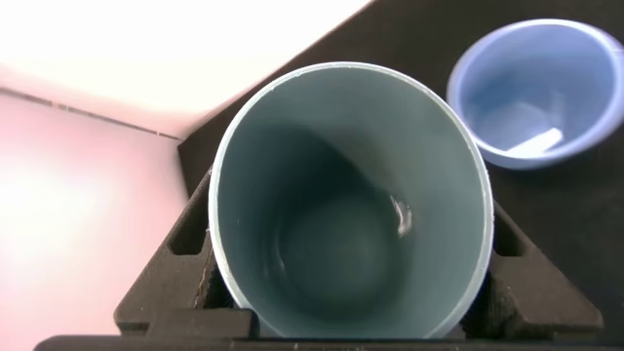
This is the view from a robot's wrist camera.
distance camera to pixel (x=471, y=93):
22 cm
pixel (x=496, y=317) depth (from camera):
8 cm
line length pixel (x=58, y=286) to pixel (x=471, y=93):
39 cm
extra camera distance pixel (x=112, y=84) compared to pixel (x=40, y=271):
8 cm
